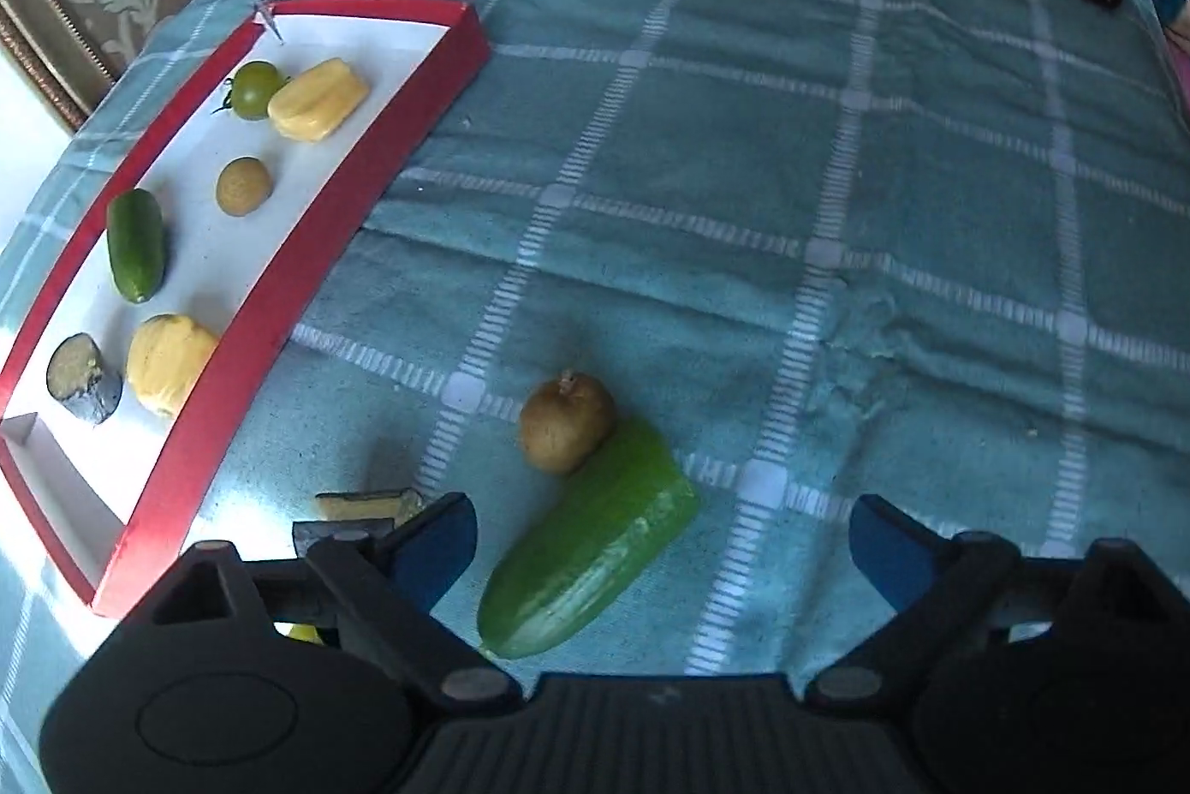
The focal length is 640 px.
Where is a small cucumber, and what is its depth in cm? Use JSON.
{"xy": [629, 499], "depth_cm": 16.5}
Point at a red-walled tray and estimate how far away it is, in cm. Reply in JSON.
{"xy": [149, 492], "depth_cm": 16.9}
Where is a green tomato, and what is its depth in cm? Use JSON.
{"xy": [253, 82], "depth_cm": 27.6}
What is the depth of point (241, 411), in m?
0.210
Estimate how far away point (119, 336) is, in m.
0.239
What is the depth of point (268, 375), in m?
0.221
